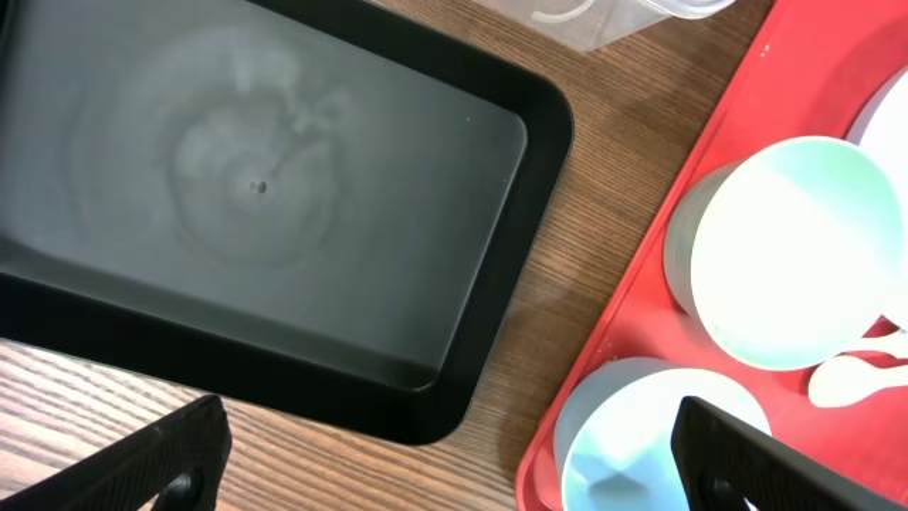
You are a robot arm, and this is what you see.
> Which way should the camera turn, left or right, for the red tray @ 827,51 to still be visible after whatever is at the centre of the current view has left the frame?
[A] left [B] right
[B] right
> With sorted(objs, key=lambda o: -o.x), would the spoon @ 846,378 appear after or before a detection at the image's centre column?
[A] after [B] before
[B] before
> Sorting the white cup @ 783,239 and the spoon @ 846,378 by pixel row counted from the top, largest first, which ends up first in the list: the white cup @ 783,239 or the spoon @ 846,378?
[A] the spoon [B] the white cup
[A] the spoon
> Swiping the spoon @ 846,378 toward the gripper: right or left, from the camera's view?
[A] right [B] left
[B] left
